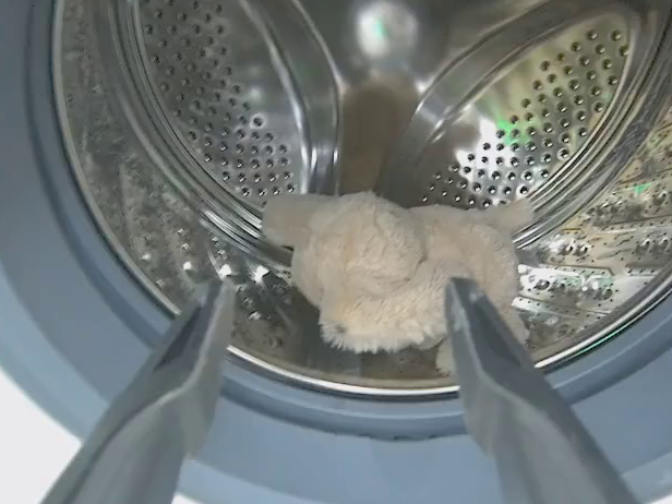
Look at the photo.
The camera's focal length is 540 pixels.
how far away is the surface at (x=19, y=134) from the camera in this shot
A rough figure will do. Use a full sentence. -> The surface at (x=19, y=134) is at a depth of 8 inches.
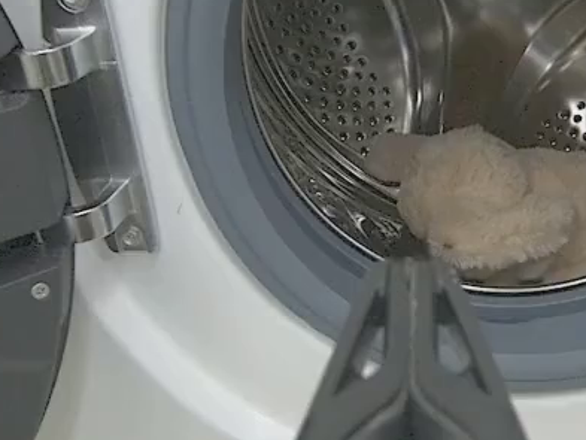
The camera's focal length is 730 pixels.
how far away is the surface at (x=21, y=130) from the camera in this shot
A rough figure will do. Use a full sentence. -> The surface at (x=21, y=130) is at a depth of 13 inches.
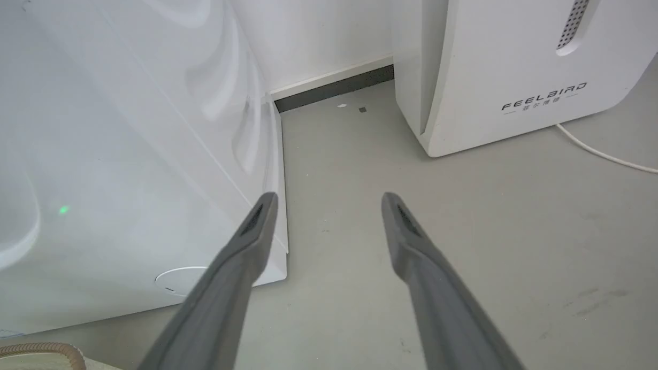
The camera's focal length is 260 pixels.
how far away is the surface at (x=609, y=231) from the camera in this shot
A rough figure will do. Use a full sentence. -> The surface at (x=609, y=231) is at a depth of 14 inches.
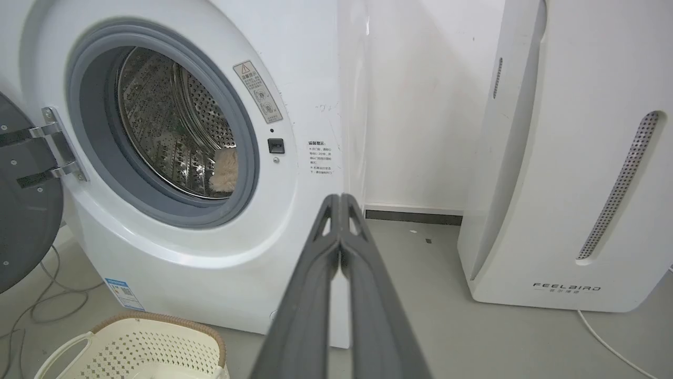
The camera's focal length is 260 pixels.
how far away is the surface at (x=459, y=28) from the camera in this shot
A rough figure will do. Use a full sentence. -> The surface at (x=459, y=28) is at a depth of 26 inches.
